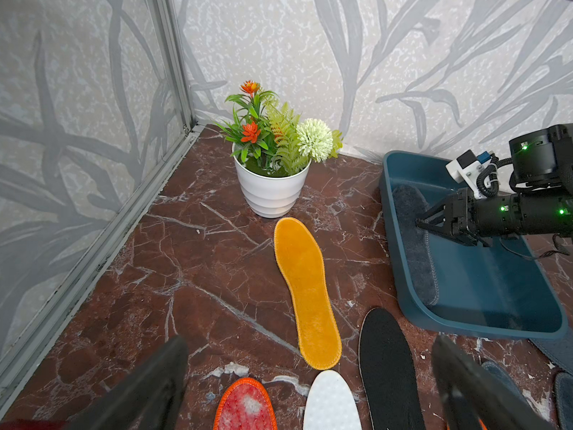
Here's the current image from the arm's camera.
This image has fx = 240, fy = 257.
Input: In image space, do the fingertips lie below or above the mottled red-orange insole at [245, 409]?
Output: above
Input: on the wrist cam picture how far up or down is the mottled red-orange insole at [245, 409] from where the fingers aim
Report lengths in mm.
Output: down by 227 millimetres
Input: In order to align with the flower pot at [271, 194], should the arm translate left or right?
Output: left
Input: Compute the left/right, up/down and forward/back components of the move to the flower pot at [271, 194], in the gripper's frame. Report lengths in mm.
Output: left by 64 millimetres, then down by 60 millimetres, then forward by 293 millimetres
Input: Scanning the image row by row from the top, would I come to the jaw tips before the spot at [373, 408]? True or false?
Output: true
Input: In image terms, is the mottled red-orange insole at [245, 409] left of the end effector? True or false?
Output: true
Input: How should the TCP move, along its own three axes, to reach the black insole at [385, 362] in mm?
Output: right by 103 millimetres, then down by 235 millimetres, then forward by 149 millimetres
